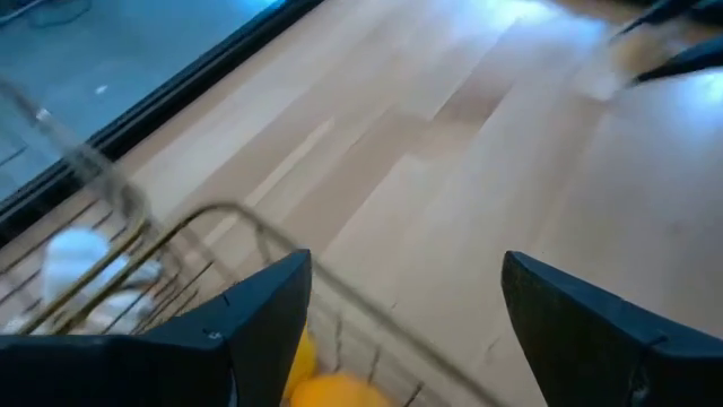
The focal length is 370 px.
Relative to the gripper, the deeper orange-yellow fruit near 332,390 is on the left.
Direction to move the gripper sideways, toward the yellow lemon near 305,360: left.
